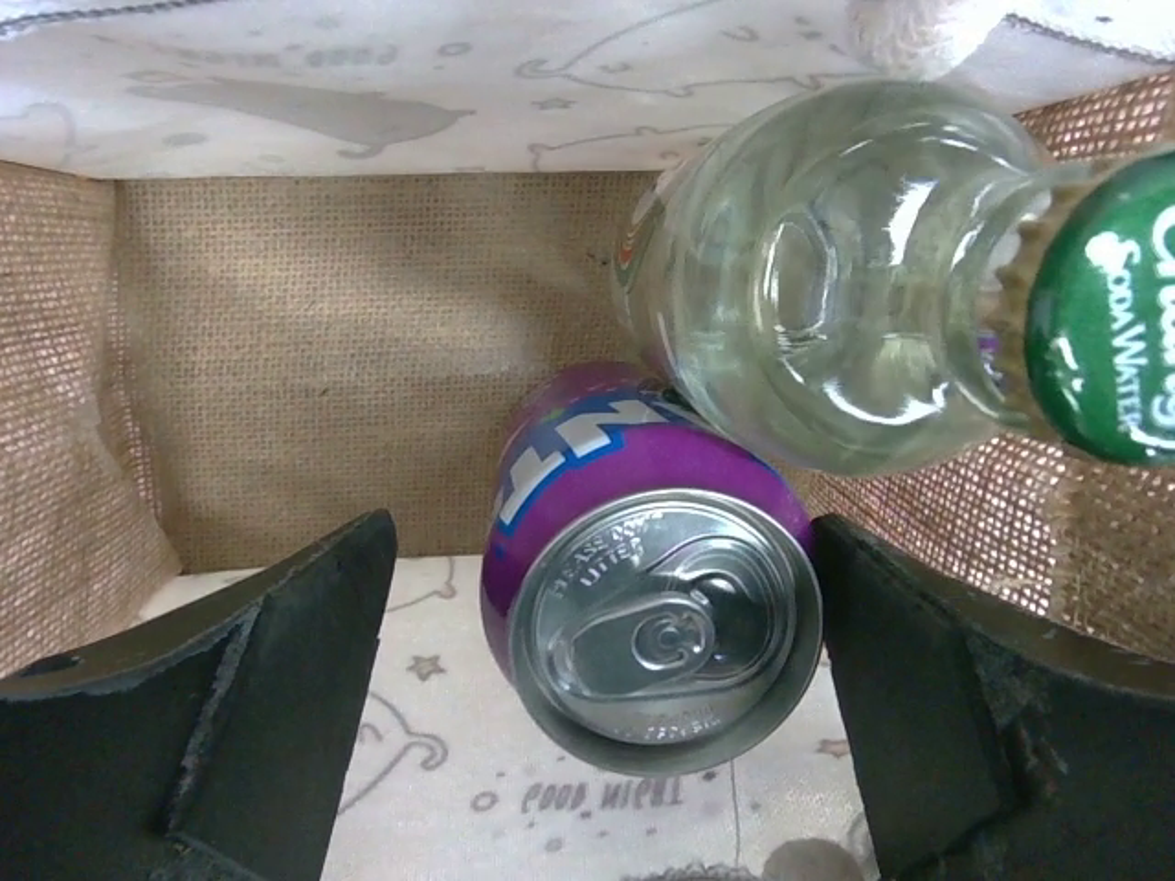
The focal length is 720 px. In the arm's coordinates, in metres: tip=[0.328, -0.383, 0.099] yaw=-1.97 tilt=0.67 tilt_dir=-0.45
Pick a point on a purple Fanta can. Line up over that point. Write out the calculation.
Purple Fanta can: at (650, 597)
Spot straight below the gripper: (601, 533)
Error right in the image: about 0.007 m
Error up in the image: about 0.002 m
Image right, in the arm's axes = (cos(yaw), sin(yaw)) = (cos(-1.97), sin(-1.97)) = (-0.389, -0.921)
Image up, in the arm's axes = (-sin(yaw), cos(yaw)) = (0.921, -0.389)
Move = error right * image right + error up * image up = 0.007 * (-0.389, -0.921) + 0.002 * (0.921, -0.389) = (-0.001, -0.007) m
New position = tip + move = (0.328, -0.383) + (-0.001, -0.007) = (0.327, -0.390) m
Length of the move = sqrt((-0.001)^2 + (-0.007)^2) = 0.007 m
Lined up to begin with (within 0.02 m)? 0.007 < 0.02, so yes
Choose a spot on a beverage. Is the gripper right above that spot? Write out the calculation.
Beverage: at (814, 279)
Spot straight below the gripper: (601, 533)
Error right in the image: about 0.027 m
Error up in the image: about 0.051 m
Image right, in the arm's axes = (cos(yaw), sin(yaw)) = (cos(-1.97), sin(-1.97)) = (-0.389, -0.921)
Image up, in the arm's axes = (-sin(yaw), cos(yaw)) = (0.921, -0.389)
Move = error right * image right + error up * image up = 0.027 * (-0.389, -0.921) + 0.051 * (0.921, -0.389) = (0.036, -0.045) m
New position = tip + move = (0.328, -0.383) + (0.036, -0.045) = (0.364, -0.428) m
Length of the move = sqrt(0.036^2 + (-0.045)^2) = 0.058 m
Lined up (within 0.02 m)? 0.058 >= 0.02, so no
